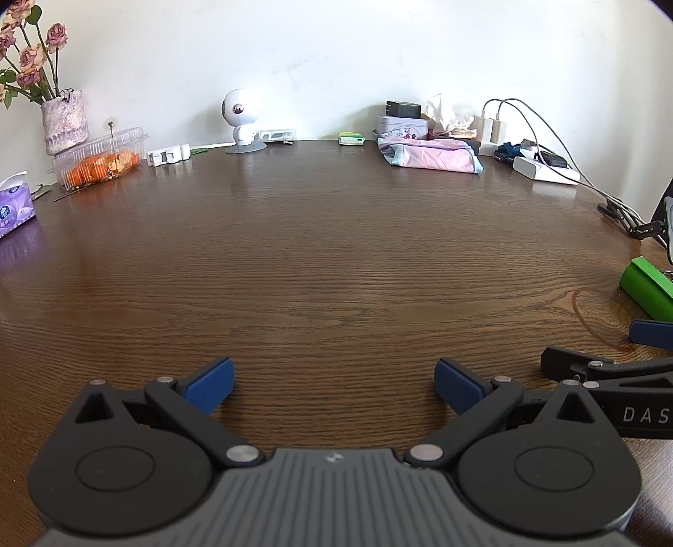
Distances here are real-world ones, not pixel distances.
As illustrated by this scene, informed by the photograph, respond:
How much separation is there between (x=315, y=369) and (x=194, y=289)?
0.12m

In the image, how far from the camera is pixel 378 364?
6.60 inches

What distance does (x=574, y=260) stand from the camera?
10.26 inches

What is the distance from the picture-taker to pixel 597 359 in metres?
0.11

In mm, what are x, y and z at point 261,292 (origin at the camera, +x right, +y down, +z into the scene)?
(-54, 5, 218)

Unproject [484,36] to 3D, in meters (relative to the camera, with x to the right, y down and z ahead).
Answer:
(0.338, -0.572, 0.499)

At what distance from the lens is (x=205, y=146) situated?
649 mm

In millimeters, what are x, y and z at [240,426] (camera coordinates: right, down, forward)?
(-46, 68, 134)

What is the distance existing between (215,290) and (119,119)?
0.73 m

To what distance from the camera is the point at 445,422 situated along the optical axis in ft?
0.45

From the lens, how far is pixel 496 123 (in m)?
0.58

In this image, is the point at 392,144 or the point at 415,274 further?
the point at 392,144

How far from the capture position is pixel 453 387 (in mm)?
120

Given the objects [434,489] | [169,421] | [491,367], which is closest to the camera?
[434,489]

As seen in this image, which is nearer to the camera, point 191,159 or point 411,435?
point 411,435

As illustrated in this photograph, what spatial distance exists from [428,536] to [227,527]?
0.106 feet

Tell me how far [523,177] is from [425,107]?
0.923ft

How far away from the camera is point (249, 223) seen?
1.005ft

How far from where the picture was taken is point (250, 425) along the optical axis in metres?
0.14

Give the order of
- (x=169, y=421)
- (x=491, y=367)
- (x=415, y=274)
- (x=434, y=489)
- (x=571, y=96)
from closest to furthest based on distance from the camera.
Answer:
(x=434, y=489)
(x=169, y=421)
(x=491, y=367)
(x=415, y=274)
(x=571, y=96)

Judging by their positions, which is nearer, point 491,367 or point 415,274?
point 491,367

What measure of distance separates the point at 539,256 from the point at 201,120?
722mm

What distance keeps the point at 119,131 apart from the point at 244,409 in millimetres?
797
